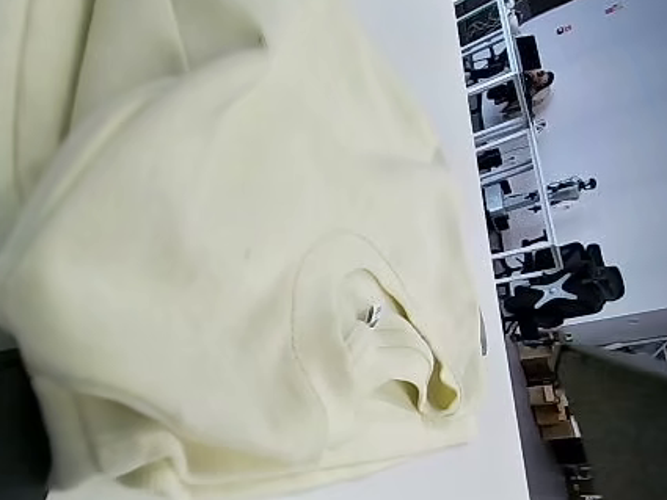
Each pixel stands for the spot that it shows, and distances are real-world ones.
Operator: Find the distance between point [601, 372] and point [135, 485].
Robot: They're about 8.4 centimeters apart.
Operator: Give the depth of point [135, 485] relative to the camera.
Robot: Looks like 8.0 centimeters.
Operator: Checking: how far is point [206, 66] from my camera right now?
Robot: I'd estimate 12.1 centimeters.
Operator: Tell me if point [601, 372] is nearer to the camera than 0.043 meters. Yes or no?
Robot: No
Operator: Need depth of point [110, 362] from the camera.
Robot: About 6.9 centimeters.
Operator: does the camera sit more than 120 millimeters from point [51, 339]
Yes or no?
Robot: No
